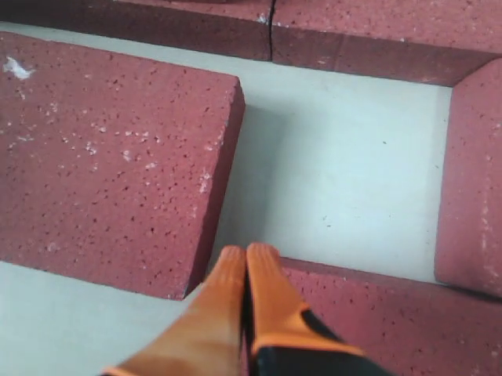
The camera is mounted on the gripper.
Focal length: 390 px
the brick seen at [118, 142] side-to-side offset from the fingertips	6.6 centimetres left.
the propped dark-red paver seen at [469, 225] side-to-side offset from the fingertips	10.9 centimetres right.
Tool tip up/down in camera frame to the brick seen at [118, 142]	Up.
range to the propped dark-red paver seen at [469, 225]	19.1 centimetres.
approach-axis distance from the jaw tips to the brick seen at [118, 142]	9.0 centimetres.
